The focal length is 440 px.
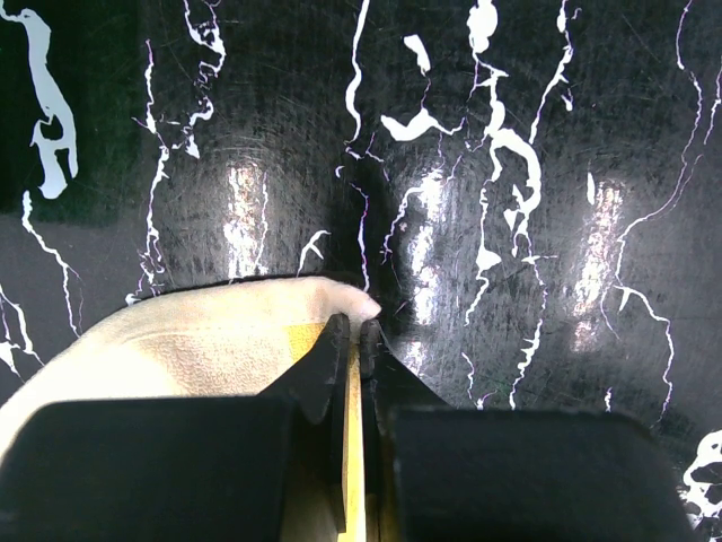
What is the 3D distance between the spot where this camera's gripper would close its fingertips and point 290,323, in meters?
0.023

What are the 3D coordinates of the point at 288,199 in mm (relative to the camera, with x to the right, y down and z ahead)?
(-24, -24, 139)

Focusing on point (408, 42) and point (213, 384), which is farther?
point (213, 384)

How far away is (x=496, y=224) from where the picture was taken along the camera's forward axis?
14.3 cm

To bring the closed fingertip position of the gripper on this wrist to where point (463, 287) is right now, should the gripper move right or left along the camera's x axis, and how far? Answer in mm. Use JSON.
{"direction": "right", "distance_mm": 36}

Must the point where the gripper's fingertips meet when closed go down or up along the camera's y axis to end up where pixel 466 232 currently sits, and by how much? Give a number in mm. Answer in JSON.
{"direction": "up", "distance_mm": 33}

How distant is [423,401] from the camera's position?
8.2 cm

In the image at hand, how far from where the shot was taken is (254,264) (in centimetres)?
14.6

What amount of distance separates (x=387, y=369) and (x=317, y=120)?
0.079 m

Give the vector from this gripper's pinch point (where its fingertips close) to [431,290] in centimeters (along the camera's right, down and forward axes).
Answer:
(2.5, -1.4, 0.1)

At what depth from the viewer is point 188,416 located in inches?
1.32

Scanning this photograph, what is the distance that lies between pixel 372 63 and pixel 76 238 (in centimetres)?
10.9

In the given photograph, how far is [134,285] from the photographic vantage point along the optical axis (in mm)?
147

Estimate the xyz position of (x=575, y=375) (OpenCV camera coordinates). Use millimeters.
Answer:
(79, 37, 161)

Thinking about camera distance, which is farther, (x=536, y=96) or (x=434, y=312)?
(x=434, y=312)

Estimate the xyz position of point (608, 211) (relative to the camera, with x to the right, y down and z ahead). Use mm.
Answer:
(81, -21, 143)

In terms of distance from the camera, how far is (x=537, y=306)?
6.00 inches

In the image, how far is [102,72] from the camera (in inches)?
5.01

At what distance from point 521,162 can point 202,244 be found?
0.105 meters

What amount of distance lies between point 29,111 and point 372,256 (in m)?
0.112

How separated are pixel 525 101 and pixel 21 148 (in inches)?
6.06

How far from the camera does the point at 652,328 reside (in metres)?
0.156

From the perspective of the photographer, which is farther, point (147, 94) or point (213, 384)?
point (213, 384)

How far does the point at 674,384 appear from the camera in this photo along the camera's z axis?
0.163m

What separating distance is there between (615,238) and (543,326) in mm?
38
